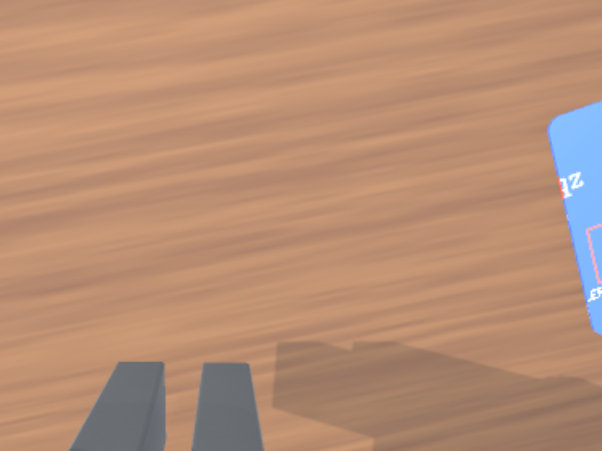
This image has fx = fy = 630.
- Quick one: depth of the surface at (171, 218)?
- Roughly 13.2 centimetres from the viewpoint.
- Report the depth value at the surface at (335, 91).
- It's 13.3 centimetres away.
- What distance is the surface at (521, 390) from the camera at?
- Roughly 15.7 centimetres from the viewpoint.
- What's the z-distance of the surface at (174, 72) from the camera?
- Looks like 12.6 centimetres.
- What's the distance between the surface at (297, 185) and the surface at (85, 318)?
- Around 5.4 centimetres.
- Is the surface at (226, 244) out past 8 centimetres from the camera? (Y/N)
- Y
